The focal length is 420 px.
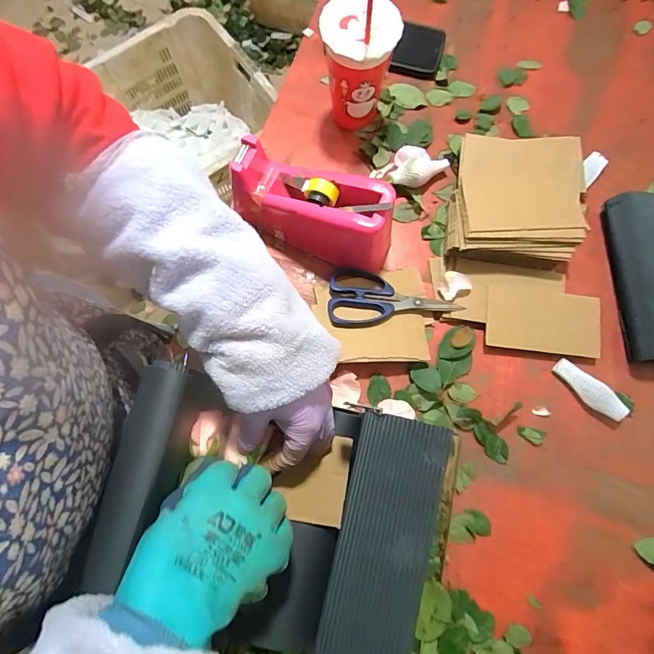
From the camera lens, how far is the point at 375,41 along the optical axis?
0.458 m

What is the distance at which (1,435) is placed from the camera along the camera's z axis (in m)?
0.212

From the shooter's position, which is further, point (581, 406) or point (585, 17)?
point (585, 17)

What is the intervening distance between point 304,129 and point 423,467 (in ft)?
1.607

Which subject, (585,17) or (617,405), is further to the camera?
(585,17)

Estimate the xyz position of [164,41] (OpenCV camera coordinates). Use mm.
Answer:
(-479, -842, 1241)

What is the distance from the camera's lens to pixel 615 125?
0.575m

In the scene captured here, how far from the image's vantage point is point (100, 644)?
227 millimetres

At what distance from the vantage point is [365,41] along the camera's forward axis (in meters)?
0.463

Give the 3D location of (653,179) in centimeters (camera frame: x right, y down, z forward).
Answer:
(44.3, -19.9, 56.4)

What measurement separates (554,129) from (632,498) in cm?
48.8

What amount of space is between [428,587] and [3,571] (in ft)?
1.262

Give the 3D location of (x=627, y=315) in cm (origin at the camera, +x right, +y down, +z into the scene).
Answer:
(36.6, -1.4, 50.4)

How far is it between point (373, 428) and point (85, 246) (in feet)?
0.818

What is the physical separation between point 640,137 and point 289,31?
143.2 cm

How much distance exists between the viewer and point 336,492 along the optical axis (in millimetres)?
386

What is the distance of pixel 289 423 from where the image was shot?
1.091ft

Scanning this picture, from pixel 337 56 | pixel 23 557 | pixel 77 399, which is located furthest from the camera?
pixel 337 56

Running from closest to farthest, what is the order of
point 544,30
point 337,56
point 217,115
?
point 337,56
point 544,30
point 217,115

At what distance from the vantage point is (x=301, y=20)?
59.68 inches

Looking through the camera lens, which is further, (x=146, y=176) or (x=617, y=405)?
(x=617, y=405)

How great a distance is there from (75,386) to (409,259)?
0.406 metres

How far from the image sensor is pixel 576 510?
47.2 centimetres
